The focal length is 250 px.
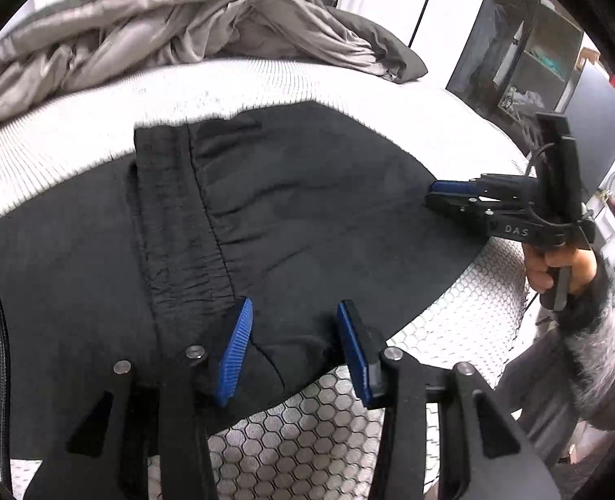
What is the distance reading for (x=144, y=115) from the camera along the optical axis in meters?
0.290

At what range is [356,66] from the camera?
0.709 m

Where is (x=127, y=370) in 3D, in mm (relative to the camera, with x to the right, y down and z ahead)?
(-60, 41, 62)

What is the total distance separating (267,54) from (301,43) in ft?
0.358

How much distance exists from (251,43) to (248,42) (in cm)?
1.2

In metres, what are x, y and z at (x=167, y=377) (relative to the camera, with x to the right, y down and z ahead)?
(-0.043, 0.040, 0.063)

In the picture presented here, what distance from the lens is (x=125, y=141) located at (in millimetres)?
241

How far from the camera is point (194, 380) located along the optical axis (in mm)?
67

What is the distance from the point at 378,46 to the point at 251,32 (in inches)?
20.16

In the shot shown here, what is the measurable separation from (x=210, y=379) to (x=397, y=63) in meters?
1.093

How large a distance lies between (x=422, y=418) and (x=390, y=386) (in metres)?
0.018

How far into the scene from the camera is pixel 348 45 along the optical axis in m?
0.626

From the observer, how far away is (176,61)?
16.82 inches

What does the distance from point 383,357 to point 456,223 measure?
20.5 cm

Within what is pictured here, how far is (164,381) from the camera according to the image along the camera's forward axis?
0.202ft

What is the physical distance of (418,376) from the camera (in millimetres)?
70

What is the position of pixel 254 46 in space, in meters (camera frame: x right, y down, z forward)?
(-0.142, -0.579, 0.539)

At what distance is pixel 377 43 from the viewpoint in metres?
0.684
